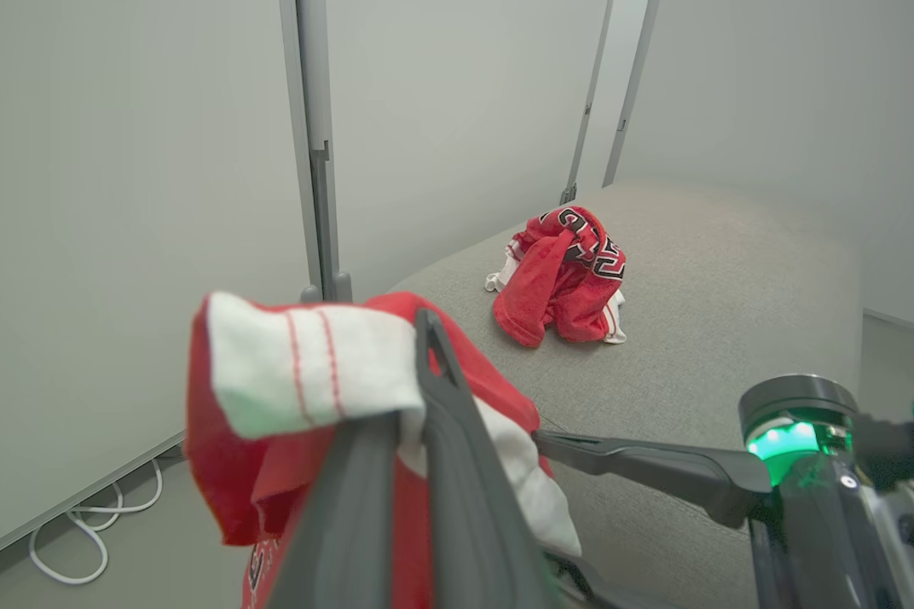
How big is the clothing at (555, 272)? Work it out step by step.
True size ≈ 14.1 cm
Opposite edges: (552, 211), (558, 333)
Size in the image = √((558 − 552)² + (333 − 211)²) = 122 px
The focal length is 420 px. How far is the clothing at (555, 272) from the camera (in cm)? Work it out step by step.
Depth = focal length × true size ÷ size in the image = 420 × 14.1 ÷ 122 = 48.5 cm
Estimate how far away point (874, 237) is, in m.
1.010
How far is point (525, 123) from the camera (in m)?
1.155
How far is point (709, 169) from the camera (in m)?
1.238
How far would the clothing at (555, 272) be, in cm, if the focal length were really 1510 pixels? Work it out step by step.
Depth = focal length × true size ÷ size in the image = 1510 × 14.1 ÷ 122 = 174.5 cm
